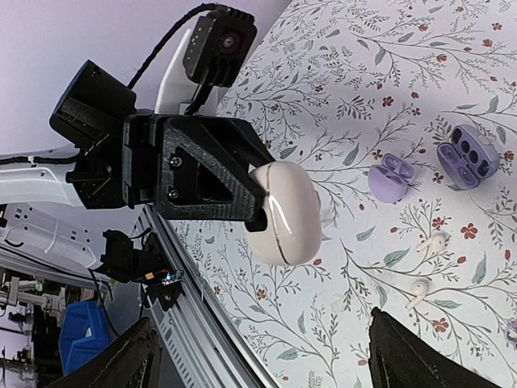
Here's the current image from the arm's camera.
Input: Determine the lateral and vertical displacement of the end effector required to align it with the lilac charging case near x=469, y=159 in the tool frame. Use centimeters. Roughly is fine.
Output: right 21, then up 2
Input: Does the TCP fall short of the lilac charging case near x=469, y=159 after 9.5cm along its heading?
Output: yes
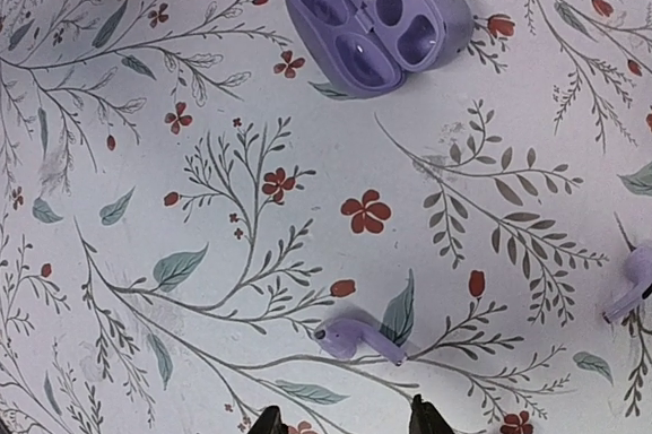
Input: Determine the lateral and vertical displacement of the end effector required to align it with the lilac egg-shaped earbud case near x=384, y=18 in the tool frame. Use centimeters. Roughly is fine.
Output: right 1, then up 10
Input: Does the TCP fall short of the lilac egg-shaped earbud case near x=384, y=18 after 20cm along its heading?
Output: no
